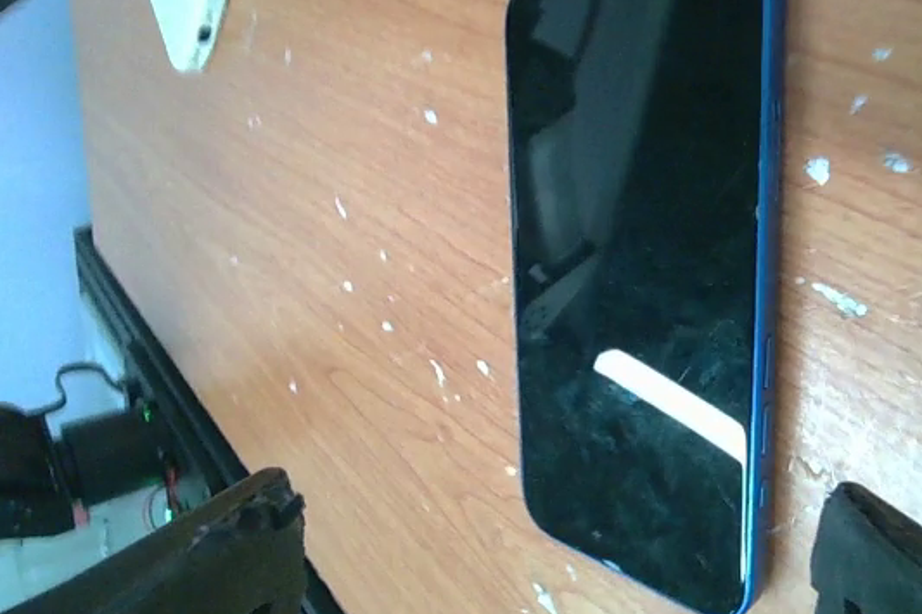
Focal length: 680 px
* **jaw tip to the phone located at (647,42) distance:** 93mm
